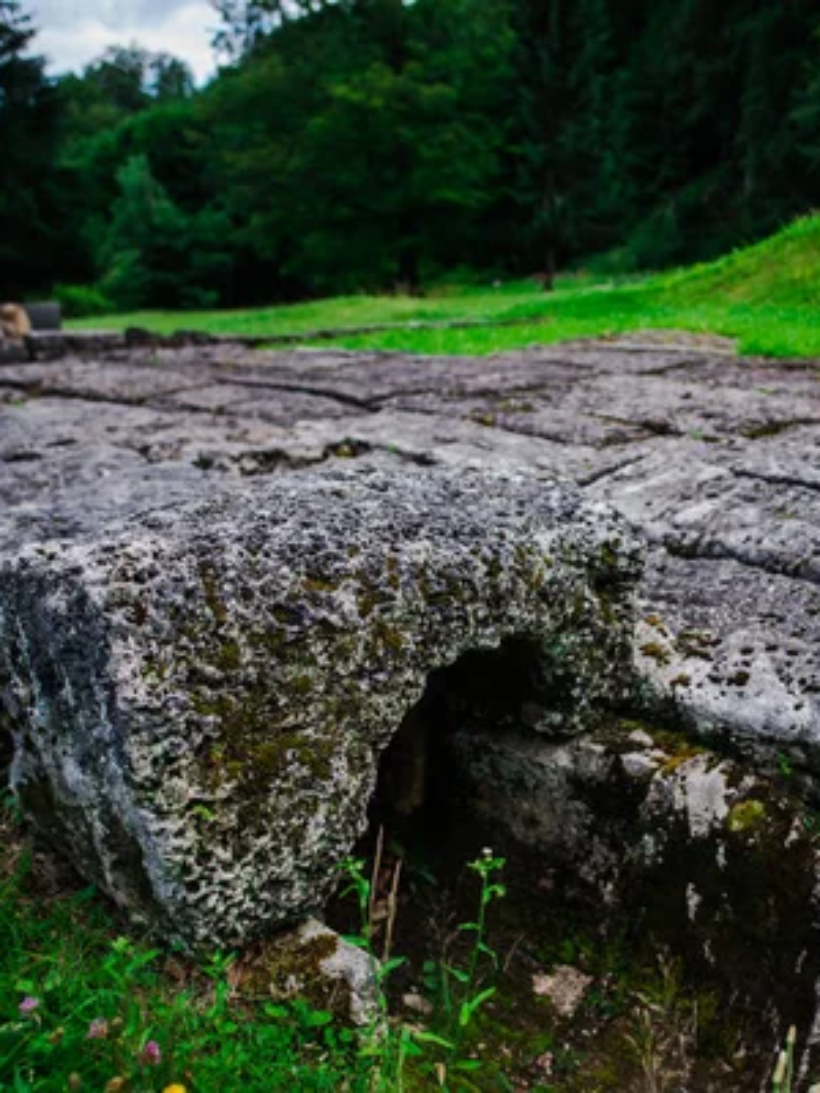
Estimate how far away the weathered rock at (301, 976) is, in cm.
164.7
